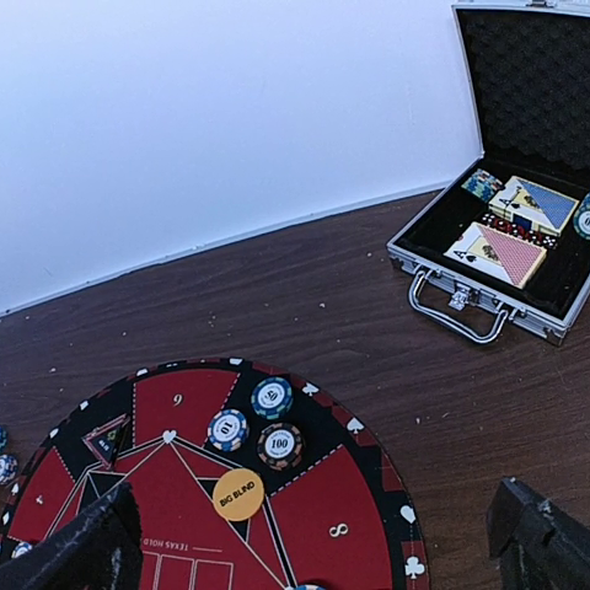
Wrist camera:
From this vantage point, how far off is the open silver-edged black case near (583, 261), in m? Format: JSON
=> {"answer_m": 0.352}
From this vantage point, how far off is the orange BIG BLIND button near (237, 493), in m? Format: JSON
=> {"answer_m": 0.324}
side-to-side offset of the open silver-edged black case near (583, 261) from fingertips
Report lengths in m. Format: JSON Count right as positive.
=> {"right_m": 0.265}
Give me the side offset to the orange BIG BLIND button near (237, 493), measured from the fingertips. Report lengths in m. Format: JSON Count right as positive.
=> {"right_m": -0.066}
